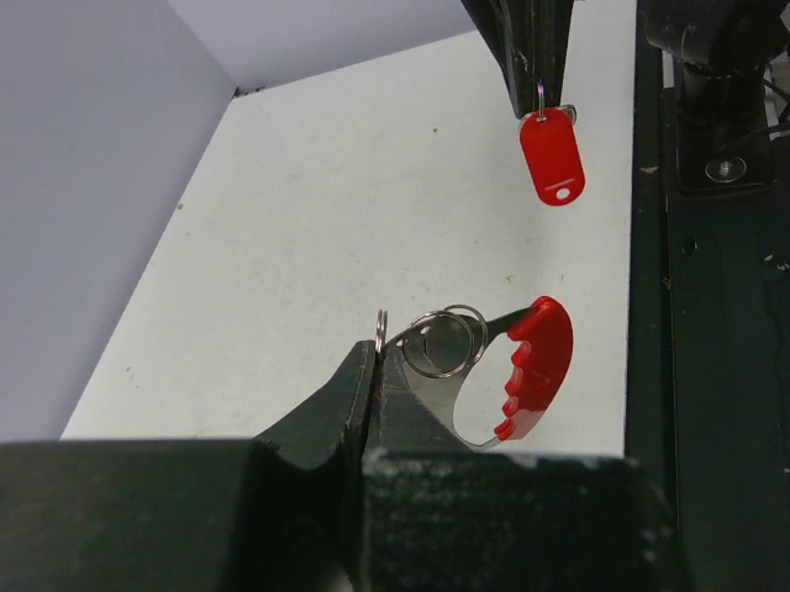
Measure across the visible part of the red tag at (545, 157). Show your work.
Actual span ~ 2.2 cm
Opposite edges: (525, 161), (578, 152)
Span in the image = sqrt((578 - 525)**2 + (161 - 152)**2) = 54 px
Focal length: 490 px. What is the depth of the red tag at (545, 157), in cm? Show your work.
Distance = focal length * actual span / span in the image = 490 * 2.2 / 54 = 20.0 cm
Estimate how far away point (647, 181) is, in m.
0.463
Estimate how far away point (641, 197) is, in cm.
45.8
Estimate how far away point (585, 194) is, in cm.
48.4
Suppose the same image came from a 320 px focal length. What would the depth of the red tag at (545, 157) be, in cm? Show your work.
Distance = focal length * actual span / span in the image = 320 * 2.2 / 54 = 13.0 cm
